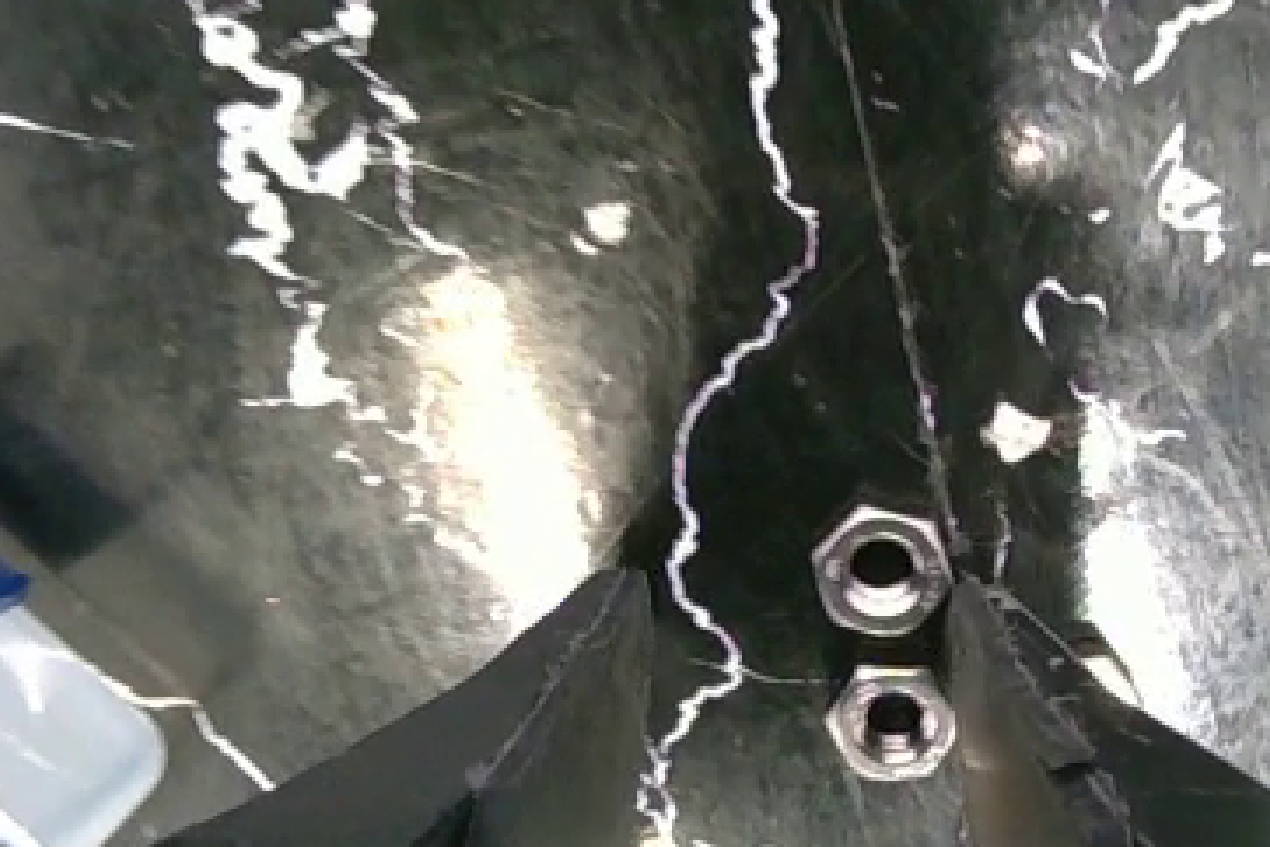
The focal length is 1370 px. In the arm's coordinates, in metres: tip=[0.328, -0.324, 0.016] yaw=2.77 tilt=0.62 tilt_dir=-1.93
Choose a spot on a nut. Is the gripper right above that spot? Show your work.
Nut: at (893, 726)
Where the gripper would land: (799, 605)
Gap right in the image ≈ 0.011 m
Gap up in the image ≈ -0.015 m
Image right, in the arm's axes = (cos(yaw), sin(yaw)) = (cos(2.77), sin(2.77)) = (-0.932, 0.363)
Image up, in the arm's axes = (-sin(yaw), cos(yaw)) = (-0.363, -0.932)
Move = gap right × image right + gap up × image up = 0.011 × (-0.932, 0.363) + (-0.015) × (-0.363, -0.932) = (-0.005, 0.018) m
New position = tip + move = (0.328, -0.324) + (-0.005, 0.018) = (0.323, -0.306) m
Length of the move = √((-0.005)² + 0.018²) = 0.019 m
Lined up (within 0.02 m)? 0.019 < 0.02, so yes
